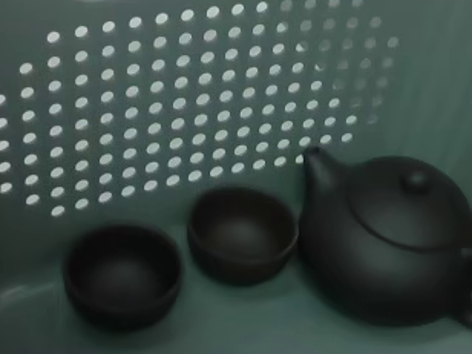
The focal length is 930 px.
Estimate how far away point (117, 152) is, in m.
0.370
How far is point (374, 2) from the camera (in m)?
0.373
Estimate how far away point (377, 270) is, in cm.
38.2
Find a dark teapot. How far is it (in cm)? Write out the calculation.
Location: (391, 250)
Opposite edges: (409, 324), (425, 164)
Size in pixels = √((425 - 409)² + (324 - 164)²) = 161 px
Real size ≈ 6.9 cm
Depth = focal length · real size / size in pixels = 930 · 6.9 / 161 = 39.9 cm
